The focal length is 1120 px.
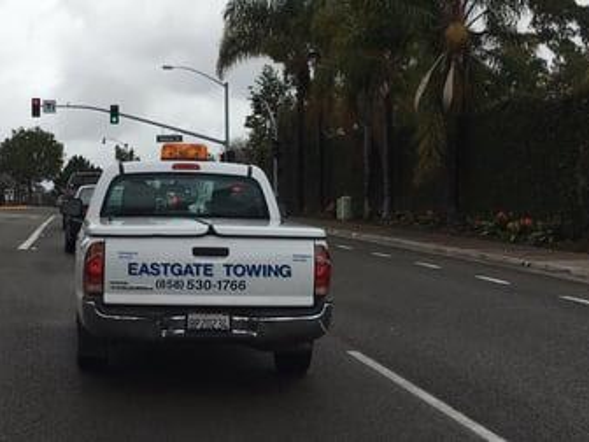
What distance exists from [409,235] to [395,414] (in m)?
22.7

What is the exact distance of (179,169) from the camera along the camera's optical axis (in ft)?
32.0

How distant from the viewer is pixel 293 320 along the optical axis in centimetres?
789

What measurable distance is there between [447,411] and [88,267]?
2.66 meters

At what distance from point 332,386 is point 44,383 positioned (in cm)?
217

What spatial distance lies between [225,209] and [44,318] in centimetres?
318

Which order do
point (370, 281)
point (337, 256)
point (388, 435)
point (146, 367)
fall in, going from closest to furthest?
point (388, 435) → point (146, 367) → point (370, 281) → point (337, 256)

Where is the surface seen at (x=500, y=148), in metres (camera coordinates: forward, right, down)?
(29.27, 5.33, -1.88)

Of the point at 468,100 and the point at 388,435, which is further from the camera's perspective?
the point at 468,100

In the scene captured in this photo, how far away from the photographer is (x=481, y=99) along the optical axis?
30.7 m

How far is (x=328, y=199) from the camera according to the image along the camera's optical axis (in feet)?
155

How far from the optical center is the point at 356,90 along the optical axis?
35752mm

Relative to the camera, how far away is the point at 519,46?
30652mm

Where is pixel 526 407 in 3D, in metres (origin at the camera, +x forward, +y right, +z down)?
(7.89, 1.62, 1.30)

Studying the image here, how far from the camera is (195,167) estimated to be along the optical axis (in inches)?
385

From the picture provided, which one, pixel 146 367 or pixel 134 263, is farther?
pixel 146 367

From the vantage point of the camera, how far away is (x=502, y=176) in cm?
2927

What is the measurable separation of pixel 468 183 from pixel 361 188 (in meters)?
10.9

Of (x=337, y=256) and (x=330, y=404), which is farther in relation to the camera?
(x=337, y=256)

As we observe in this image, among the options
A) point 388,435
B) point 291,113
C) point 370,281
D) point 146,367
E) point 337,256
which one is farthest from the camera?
point 291,113

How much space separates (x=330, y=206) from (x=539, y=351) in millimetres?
35376

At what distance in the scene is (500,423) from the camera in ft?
24.2

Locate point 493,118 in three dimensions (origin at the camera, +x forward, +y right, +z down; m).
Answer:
(29.74, 5.23, -2.70)
